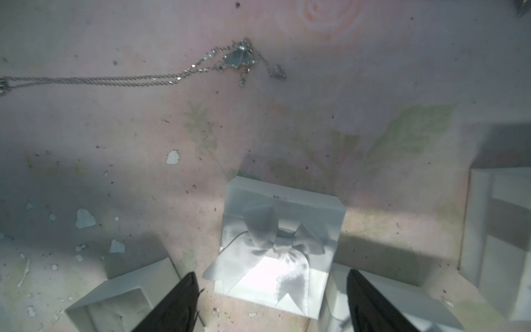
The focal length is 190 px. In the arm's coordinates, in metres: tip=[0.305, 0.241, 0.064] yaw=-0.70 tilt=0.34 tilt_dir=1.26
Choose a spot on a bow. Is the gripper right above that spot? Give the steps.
Bow: pixel (262, 238)
Spot straight below the gripper: (274, 251)
Error right in the picture ≈ -0.006 m
Error up in the picture ≈ 0.009 m
Picture right, in the arm's axes = (cos(yaw), sin(yaw)) = (cos(-0.70), sin(-0.70)) = (0.765, -0.644)
Picture up, in the arm's axes = (-sin(yaw), cos(yaw)) = (0.644, 0.765)
Move = error right × picture right + error up × picture up = -0.006 × (0.765, -0.644) + 0.009 × (0.644, 0.765) = (0.001, 0.011) m
Goal = tip + move = (0.305, 0.241) + (0.001, 0.011) = (0.306, 0.252) m
Length of the move = √(0.001² + 0.011²) = 0.011 m
Lined up (within 0.02 m)? 0.011 < 0.02, so yes
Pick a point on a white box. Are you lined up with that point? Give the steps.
White box: pixel (119, 303)
Spot straight below the gripper: (274, 251)
Error right in the picture ≈ -0.119 m
Error up in the picture ≈ -0.052 m
Picture right, in the arm's axes = (cos(yaw), sin(yaw)) = (cos(-0.70), sin(-0.70)) = (0.765, -0.644)
Picture up, in the arm's axes = (-sin(yaw), cos(yaw)) = (0.644, 0.765)
Move = error right × picture right + error up × picture up = -0.119 × (0.765, -0.644) + (-0.052) × (0.644, 0.765) = (-0.125, 0.037) m
Goal = tip + move = (0.305, 0.241) + (-0.125, 0.037) = (0.180, 0.278) m
Length of the move = √((-0.125)² + 0.037²) = 0.130 m
Lined up (within 0.02 m)? 0.130 ≥ 0.02, so no
